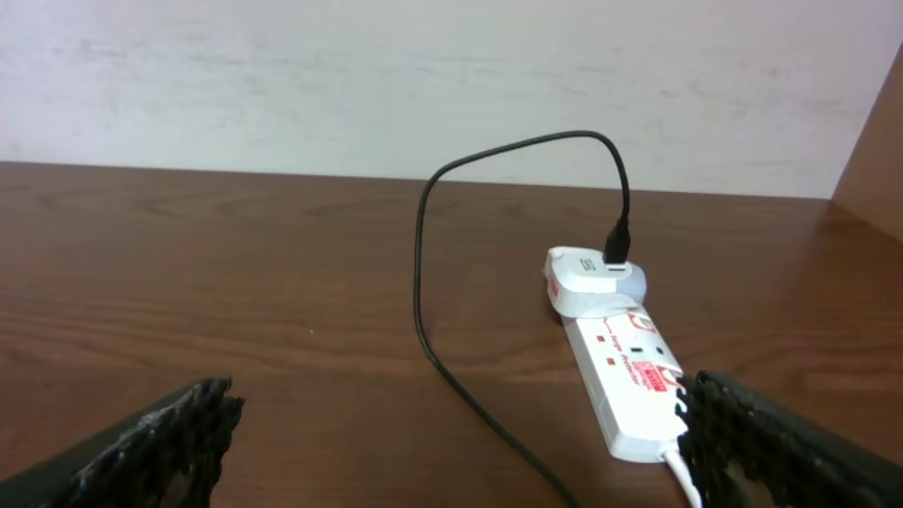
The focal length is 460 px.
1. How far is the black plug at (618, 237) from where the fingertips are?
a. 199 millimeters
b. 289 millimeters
b
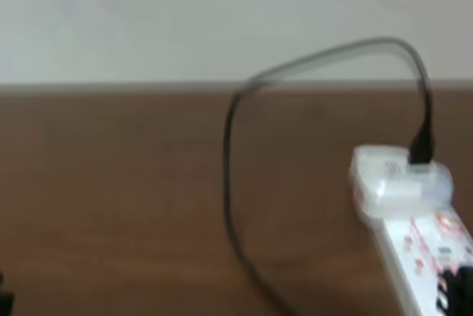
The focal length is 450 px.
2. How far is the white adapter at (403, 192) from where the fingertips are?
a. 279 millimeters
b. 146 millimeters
a
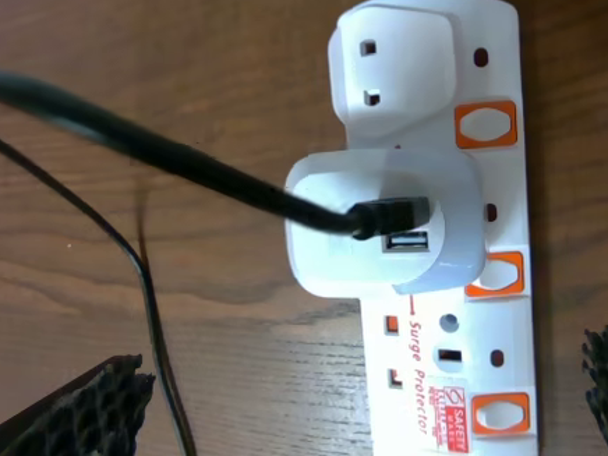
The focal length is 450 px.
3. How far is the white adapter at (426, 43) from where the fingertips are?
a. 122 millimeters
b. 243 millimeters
a
